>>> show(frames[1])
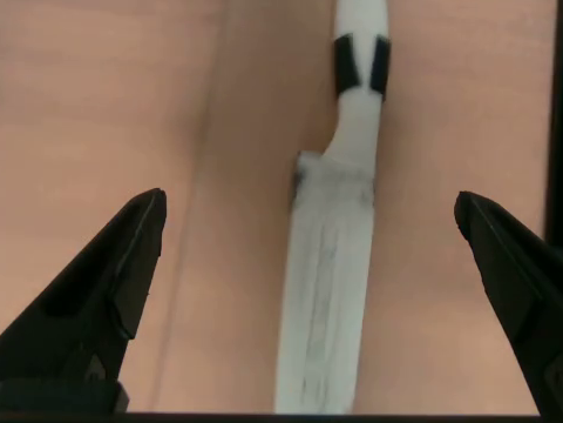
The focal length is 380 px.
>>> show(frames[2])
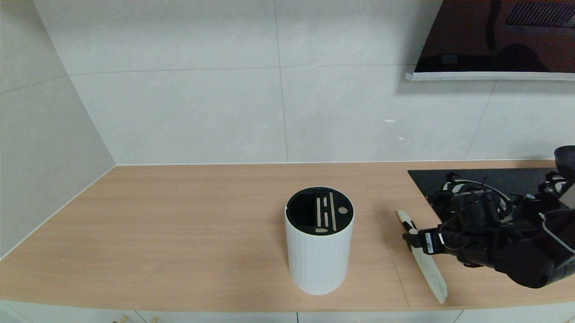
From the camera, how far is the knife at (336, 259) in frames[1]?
20.7 centimetres

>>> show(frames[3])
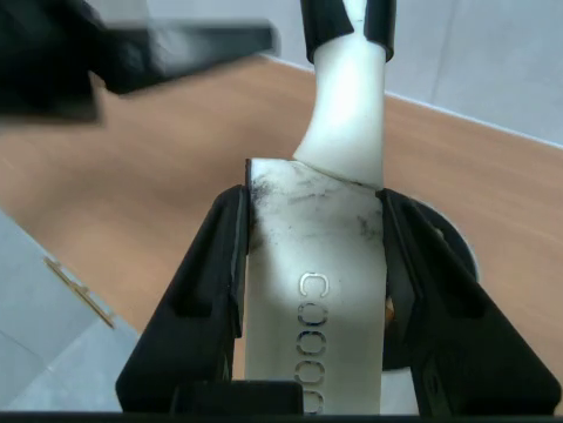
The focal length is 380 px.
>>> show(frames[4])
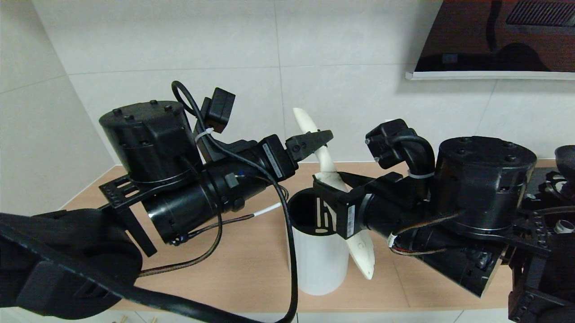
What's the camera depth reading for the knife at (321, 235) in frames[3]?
11.8 centimetres

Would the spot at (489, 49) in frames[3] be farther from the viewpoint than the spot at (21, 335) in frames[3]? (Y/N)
N

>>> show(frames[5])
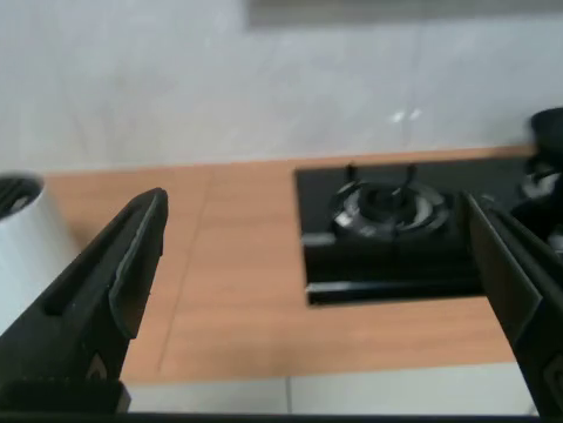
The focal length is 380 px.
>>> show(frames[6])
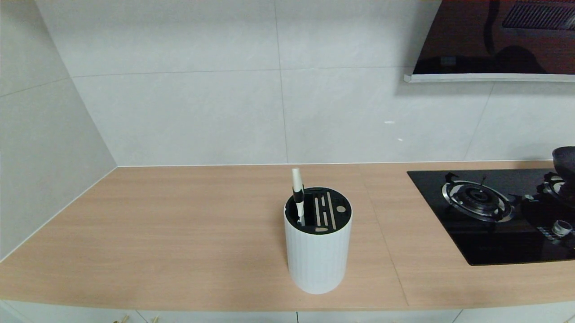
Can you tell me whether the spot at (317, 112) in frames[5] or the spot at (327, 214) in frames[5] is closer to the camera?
the spot at (327, 214) in frames[5]

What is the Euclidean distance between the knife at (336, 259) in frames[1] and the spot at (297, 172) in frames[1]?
5.4 centimetres

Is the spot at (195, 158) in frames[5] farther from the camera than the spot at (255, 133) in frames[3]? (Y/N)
Y

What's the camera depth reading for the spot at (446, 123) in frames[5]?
93.8 centimetres

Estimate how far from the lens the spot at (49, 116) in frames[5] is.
91.0 centimetres

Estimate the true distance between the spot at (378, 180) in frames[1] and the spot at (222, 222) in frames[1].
9.5 centimetres

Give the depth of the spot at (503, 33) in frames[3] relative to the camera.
56.7 centimetres

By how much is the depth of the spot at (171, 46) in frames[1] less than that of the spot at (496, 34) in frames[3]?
33.2 centimetres

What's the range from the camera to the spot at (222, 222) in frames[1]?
22.4 centimetres

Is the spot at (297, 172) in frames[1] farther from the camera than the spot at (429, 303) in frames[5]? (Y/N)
N

